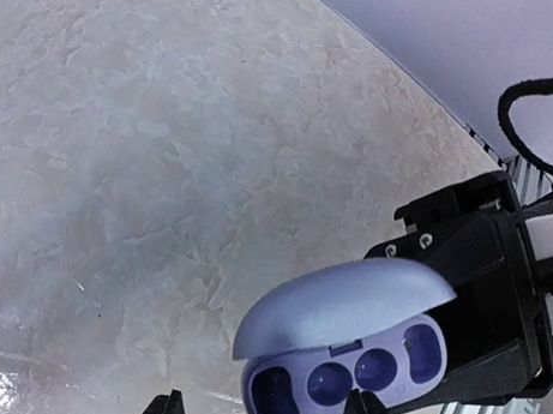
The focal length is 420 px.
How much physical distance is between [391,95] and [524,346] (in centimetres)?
38.0

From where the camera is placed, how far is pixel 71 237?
25.9 cm

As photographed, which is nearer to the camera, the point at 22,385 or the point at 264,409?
the point at 264,409

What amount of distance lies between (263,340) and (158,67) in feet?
1.024

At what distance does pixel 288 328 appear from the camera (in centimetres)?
9.5

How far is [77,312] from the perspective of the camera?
240mm

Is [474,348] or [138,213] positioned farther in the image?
[138,213]

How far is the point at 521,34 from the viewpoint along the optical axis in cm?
44.9

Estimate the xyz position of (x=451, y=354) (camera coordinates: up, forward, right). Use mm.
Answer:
(-53, 139, 64)

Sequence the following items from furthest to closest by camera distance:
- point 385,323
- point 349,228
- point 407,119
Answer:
point 407,119 → point 349,228 → point 385,323

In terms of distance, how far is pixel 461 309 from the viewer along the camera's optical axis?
6.09 inches

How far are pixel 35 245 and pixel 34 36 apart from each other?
0.195 m

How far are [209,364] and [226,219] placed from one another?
0.107m

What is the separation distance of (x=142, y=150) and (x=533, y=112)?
0.512 m

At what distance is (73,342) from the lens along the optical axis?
0.758 feet

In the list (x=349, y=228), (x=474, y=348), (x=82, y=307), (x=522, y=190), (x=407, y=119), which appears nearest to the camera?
(x=474, y=348)

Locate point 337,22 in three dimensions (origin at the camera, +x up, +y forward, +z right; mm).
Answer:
(230, 492, 78)

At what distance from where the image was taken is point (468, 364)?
12.8 cm

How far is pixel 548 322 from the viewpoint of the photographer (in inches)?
5.82

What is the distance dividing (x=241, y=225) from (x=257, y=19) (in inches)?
9.66

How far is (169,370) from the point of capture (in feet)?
0.816

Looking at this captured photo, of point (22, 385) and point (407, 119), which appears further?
point (407, 119)

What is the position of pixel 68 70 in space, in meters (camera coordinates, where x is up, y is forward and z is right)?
(0.114, 0.311, -0.172)
